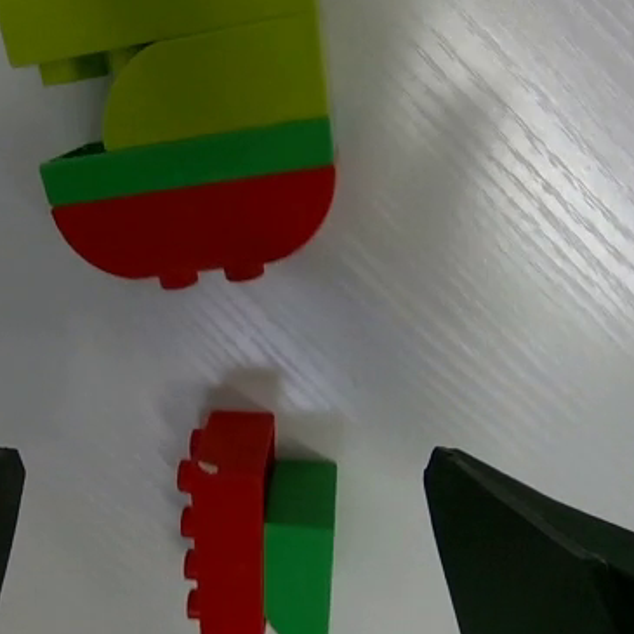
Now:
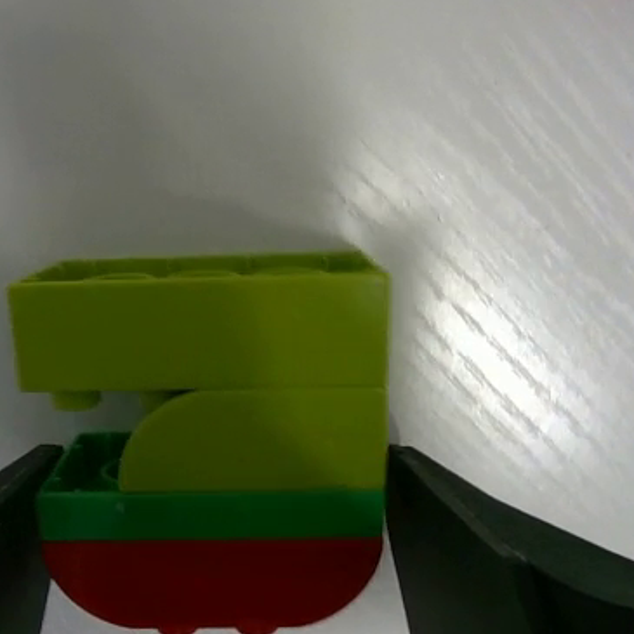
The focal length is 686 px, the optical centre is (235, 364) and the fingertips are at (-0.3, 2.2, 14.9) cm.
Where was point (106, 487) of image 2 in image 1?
[96, 152]
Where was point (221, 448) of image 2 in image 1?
[185, 100]
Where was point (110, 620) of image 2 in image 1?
[115, 273]
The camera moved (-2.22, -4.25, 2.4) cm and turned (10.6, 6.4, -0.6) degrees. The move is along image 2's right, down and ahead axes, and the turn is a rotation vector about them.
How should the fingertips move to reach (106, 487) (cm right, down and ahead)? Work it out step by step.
In image 1: (96, 152)
Lens distortion: small
Without the rotation = (96, 152) rotated by (-10.6, -6.4, 0.6) degrees = (23, 279)
Shift in y = 279 - 487 = -208 px
Pixels from centre = 279 - 364 = -85 px
Depth = (focal length * move down - pixels from centre * move ahead) / shift = (686 * (-4.25) - (-85) * 2.4) / (-208) = (-2915.5 - (-204)) / (-208) = -2711.5 / (-208) = 13.0 cm
Right of the camera = (x - centre x) * depth / focal length = (106 - 235) * 13.0 / 686 = -2.4 cm
Down from the camera = (y - centre y) * depth / focal length = (487 - 364) * 13.0 / 686 = 2.3 cm
From the fingertips = (right, down, depth) - fingertips = (-2.4, 2.3, 13.0) - (-0.3, 2.2, 14.9) = (-2.1, 0.1, -1.9) cm
Between the fingers? maybe
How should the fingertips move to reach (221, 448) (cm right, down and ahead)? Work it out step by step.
In image 1: (185, 100)
Lens distortion: small
Without the rotation = (185, 100) rotated by (-10.6, -6.4, 0.6) degrees = (113, 234)
Shift in y = 234 - 448 = -214 px
Pixels from centre = 234 - 364 = -130 px
Depth = (focal length * move down - pixels from centre * move ahead) / shift = (686 * (-4.25) - (-130) * 2.4) / (-214) = (-2915.5 - (-312)) / (-214) = -2603.5 / (-214) = 12.2 cm
Right of the camera = (x - centre x) * depth / focal length = (221 - 235) * 12.2 / 686 = -0.2 cm
Down from the camera = (y - centre y) * depth / focal length = (448 - 364) * 12.2 / 686 = 1.5 cm
From the fingertips = (right, down, depth) - fingertips = (-0.2, 1.5, 12.2) - (-0.3, 2.2, 14.9) = (0.1, -0.7, -2.7) cm
Between the fingers? no
